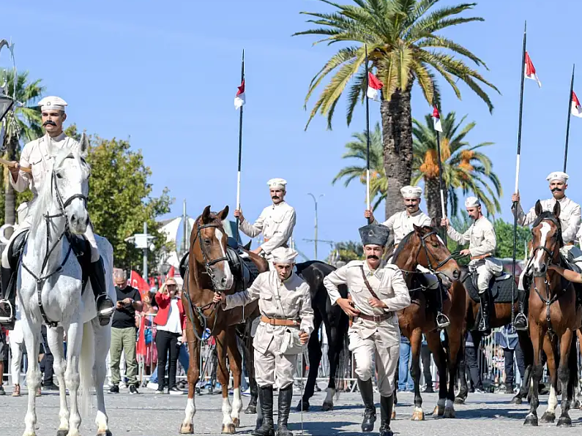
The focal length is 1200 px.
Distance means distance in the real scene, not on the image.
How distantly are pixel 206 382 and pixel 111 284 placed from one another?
1312 centimetres

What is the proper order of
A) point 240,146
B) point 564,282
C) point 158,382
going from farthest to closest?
point 158,382 > point 240,146 > point 564,282

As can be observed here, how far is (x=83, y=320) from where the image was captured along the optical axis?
38.5ft

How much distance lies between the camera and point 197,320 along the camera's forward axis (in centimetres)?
1418

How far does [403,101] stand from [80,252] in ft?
70.8

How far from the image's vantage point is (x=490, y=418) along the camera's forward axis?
1679cm

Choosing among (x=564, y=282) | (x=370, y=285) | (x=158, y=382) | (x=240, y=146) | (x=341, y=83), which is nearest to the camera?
(x=370, y=285)

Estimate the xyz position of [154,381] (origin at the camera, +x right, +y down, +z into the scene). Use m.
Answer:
(-2.89, 3.47, 25.51)

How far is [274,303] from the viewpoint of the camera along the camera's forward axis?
13367mm

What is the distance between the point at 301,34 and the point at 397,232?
52.4ft

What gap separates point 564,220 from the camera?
17612 millimetres

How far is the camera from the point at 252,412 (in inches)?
669

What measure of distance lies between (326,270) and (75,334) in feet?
22.8

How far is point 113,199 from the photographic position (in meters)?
60.8

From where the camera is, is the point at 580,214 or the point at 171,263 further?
the point at 171,263

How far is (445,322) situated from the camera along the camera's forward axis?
1626 cm

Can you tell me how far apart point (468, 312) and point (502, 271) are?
1.05m

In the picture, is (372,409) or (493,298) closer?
(372,409)

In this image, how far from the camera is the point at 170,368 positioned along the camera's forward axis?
23318 millimetres

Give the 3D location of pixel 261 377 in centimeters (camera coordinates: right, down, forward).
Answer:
(-33, 179, 1341)

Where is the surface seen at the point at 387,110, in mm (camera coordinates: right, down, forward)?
(2596, -2901, 32275)

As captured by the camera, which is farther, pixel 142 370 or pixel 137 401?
pixel 142 370

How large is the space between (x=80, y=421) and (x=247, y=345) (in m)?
3.84
